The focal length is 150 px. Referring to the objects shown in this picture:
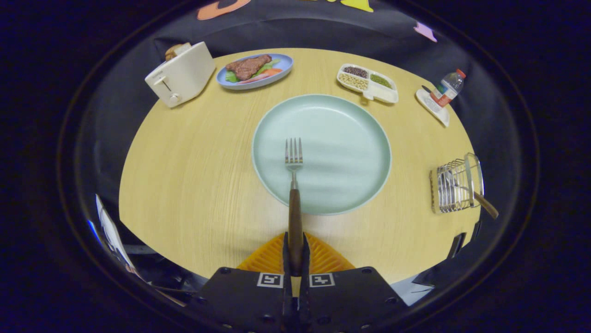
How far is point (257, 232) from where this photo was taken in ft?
0.60

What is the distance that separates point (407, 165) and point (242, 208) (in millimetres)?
289

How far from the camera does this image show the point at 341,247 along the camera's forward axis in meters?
0.18

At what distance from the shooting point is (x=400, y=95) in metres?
0.29

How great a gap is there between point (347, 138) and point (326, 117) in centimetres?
5.9

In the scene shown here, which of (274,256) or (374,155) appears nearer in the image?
(274,256)

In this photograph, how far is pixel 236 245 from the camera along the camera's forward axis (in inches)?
6.84

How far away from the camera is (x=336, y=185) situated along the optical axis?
0.20m

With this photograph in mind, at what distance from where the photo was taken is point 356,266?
0.16 m

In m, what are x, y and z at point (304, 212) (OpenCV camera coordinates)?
(0.006, 0.058, 0.174)

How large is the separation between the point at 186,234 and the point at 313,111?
1.094ft

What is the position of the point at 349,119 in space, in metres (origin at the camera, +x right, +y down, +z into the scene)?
(0.088, -0.104, 0.240)

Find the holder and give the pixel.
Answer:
(455, 185)

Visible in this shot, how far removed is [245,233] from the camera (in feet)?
0.59

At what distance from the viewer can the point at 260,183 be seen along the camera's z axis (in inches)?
8.13

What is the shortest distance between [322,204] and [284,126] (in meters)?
0.15

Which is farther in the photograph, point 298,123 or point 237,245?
point 298,123

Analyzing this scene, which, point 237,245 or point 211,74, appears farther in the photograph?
point 211,74
